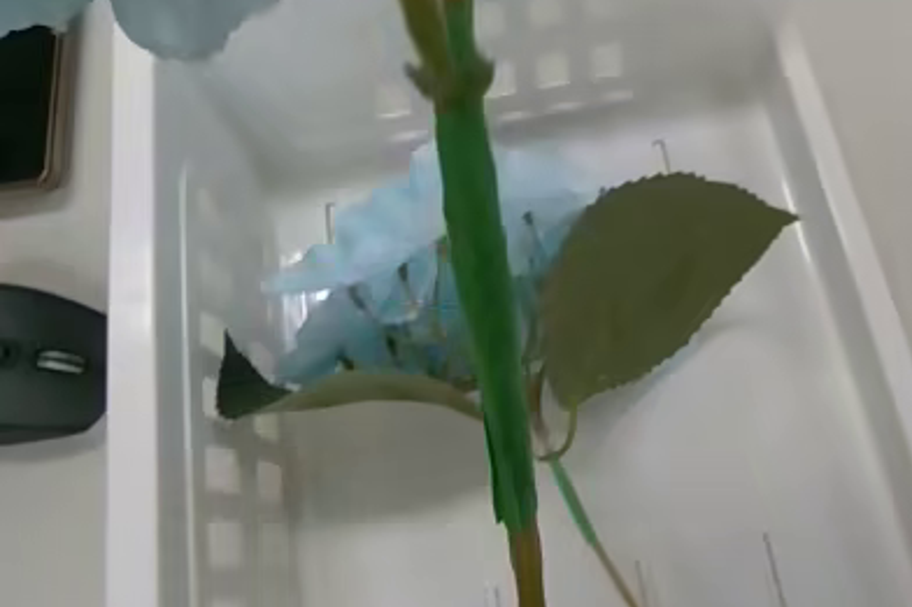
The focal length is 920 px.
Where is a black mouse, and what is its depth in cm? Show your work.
Position in the image: (52, 368)
Edges: (53, 296), (53, 438)
Span in pixels = 438 - 296 = 142 px
True span ~ 6.2 cm
Distance from the camera = focal length * true span / span in pixels = 920 * 6.2 / 142 = 40.2 cm
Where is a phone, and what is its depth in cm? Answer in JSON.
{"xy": [36, 77], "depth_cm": 46.7}
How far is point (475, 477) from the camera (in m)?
0.372
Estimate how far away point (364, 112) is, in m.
0.413
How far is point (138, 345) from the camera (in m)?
0.294
